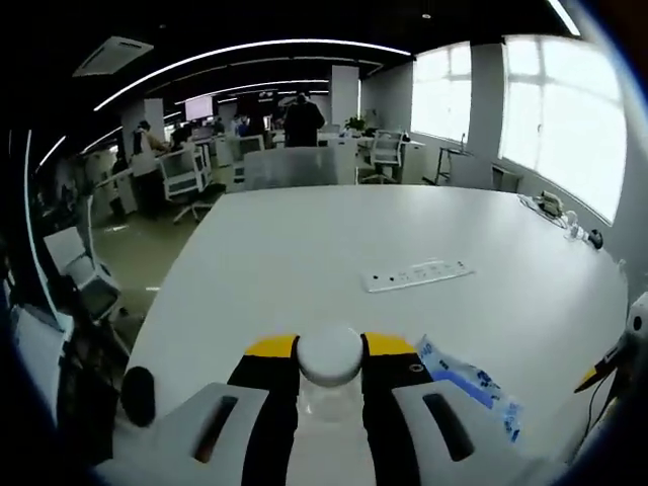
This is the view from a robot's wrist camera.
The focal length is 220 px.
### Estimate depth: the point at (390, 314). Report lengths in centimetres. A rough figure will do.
about 34 cm

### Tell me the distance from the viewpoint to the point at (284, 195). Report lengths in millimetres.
about 794 mm

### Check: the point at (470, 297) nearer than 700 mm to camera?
yes

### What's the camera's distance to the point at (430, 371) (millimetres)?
about 233 mm

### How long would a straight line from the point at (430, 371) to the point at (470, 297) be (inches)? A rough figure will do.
about 8 in

